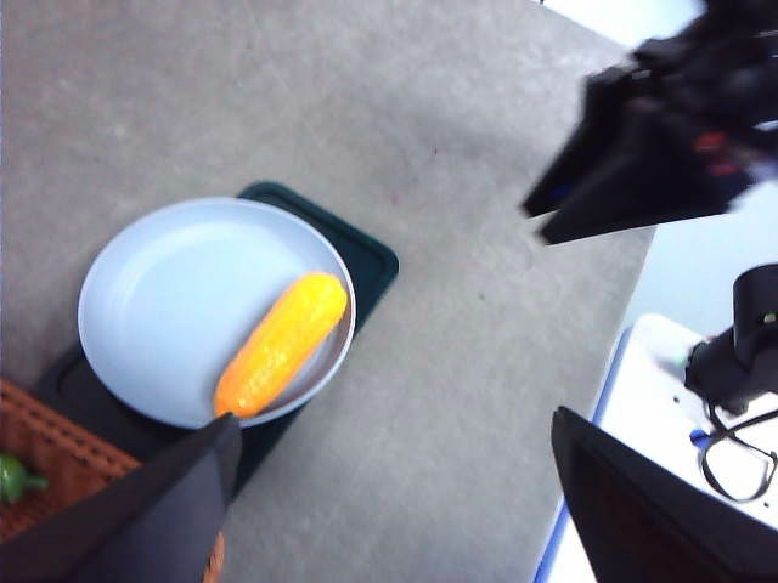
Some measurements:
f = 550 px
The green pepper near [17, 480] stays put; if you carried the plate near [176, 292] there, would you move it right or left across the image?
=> left
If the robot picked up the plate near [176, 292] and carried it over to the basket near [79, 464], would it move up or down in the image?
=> down
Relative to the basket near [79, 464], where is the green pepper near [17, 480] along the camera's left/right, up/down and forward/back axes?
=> left by 3.9 cm, down by 1.0 cm, forward by 0.2 cm
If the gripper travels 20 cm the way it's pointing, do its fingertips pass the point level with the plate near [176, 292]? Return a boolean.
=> false
